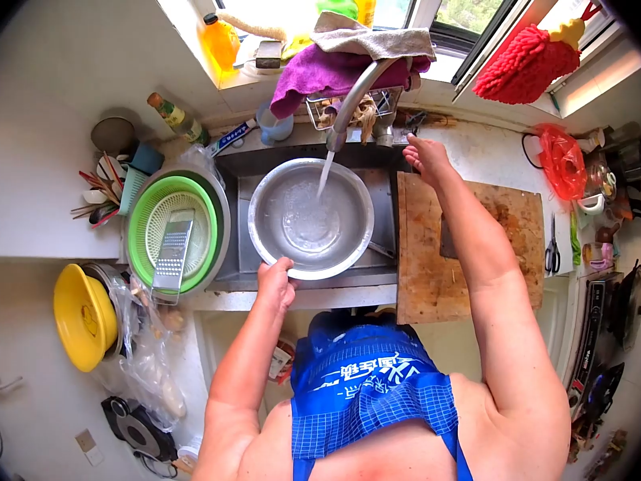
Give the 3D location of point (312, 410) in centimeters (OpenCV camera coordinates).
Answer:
(-0.9, 20.9, 25.4)

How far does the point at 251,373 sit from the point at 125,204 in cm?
56.8

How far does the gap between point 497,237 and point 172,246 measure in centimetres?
70.7

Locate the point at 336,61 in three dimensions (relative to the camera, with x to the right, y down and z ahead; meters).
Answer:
(0.033, -0.320, 0.359)

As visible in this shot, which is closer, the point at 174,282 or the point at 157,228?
the point at 174,282

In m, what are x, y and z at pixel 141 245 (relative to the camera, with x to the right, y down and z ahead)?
(-0.505, 0.008, 0.568)

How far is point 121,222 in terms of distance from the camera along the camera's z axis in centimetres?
57.2

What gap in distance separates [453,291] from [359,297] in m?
0.25

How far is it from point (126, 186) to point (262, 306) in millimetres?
523

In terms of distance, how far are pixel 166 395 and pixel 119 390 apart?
0.22 m

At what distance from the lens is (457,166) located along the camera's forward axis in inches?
24.27

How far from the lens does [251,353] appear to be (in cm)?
38.8

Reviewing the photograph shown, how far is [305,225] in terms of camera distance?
1.897 ft

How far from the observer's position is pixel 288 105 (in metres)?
0.37

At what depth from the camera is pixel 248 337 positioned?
0.40 metres

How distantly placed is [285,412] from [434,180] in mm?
450

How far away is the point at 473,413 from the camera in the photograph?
178 mm

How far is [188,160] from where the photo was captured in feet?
1.86

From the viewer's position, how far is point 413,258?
1.900ft
